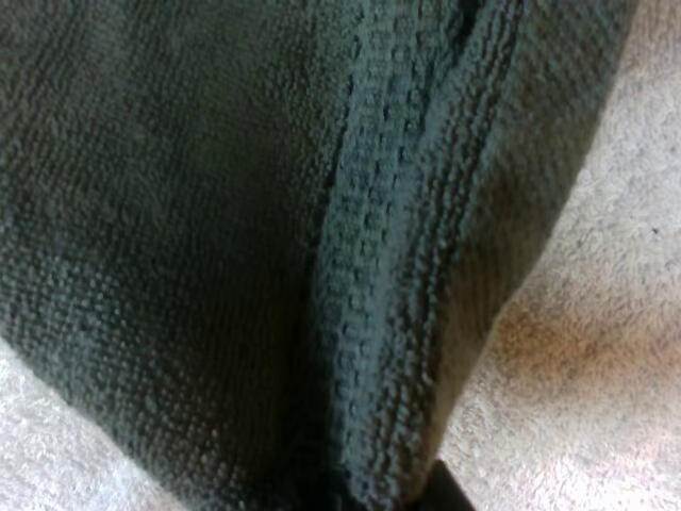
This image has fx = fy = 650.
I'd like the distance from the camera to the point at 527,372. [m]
about 0.190 m
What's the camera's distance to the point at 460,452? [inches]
about 8.0 in
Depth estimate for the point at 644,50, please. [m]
about 0.155 m
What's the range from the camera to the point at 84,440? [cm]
about 23.0 cm
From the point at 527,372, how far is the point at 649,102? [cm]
about 8.0 cm
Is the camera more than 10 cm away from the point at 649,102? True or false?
true
